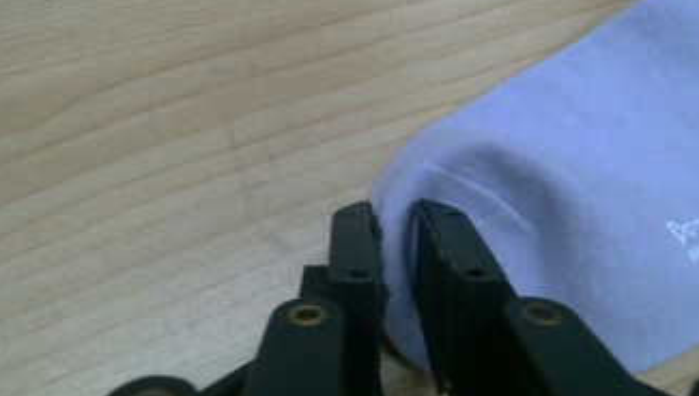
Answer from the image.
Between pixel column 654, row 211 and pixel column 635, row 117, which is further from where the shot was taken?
Comparing pixel column 635, row 117 with pixel column 654, row 211, the object at greater depth is pixel column 635, row 117.

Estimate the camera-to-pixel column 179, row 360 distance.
Pixel column 179, row 360 appears at a camera distance of 0.104m.

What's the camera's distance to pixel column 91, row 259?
Relative to the camera, pixel column 91, row 259 sits at a depth of 0.112m.

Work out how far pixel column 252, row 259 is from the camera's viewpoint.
In camera coordinates, pixel column 252, row 259 has a depth of 0.114m.

